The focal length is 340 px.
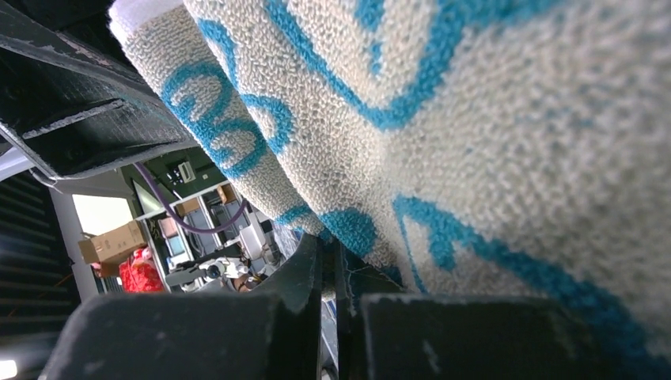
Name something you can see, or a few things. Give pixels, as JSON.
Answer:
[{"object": "towel", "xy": [475, 119]}]

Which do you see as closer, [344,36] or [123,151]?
[344,36]

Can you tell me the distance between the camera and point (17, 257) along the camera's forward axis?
282.7cm

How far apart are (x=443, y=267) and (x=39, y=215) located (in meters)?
4.133

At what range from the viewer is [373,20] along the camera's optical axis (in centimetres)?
6.5

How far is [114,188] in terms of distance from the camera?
98.9 centimetres

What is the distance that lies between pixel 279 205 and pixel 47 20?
0.140 metres

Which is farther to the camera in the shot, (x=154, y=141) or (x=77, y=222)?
(x=77, y=222)

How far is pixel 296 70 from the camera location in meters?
0.088

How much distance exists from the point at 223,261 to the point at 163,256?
109.03 inches

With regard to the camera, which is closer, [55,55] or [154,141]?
[55,55]

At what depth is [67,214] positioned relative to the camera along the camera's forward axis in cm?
334.4

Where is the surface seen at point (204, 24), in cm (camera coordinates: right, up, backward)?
(-3.4, 4.4, -9.0)

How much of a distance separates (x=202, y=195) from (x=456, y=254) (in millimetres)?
4190

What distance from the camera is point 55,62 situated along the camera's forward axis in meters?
0.117

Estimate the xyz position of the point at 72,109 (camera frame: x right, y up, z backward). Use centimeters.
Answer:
(-10.8, 3.4, -14.0)

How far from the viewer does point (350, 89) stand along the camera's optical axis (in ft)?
0.262

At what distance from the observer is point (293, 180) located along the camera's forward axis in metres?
0.105
